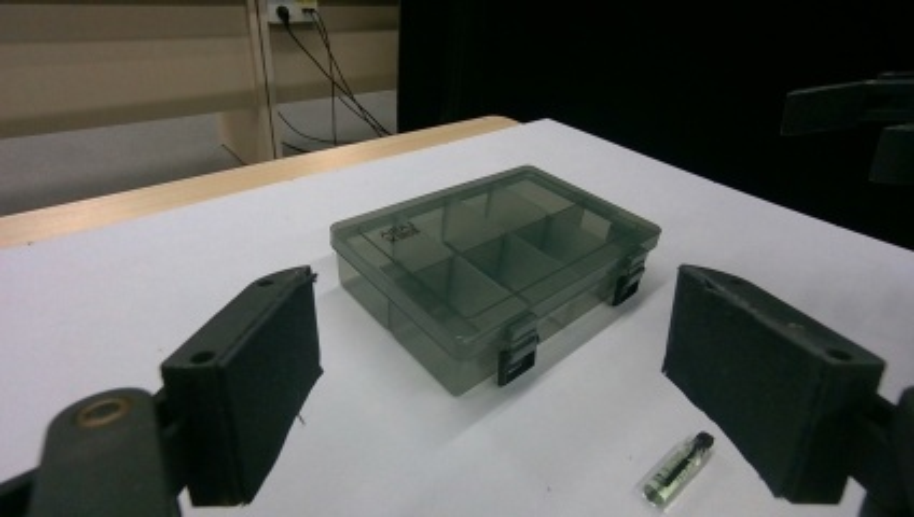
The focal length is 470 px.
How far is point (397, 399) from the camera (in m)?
0.251
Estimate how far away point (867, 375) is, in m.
0.063
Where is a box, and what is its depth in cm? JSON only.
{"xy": [492, 287], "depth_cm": 26.9}
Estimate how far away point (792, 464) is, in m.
0.070
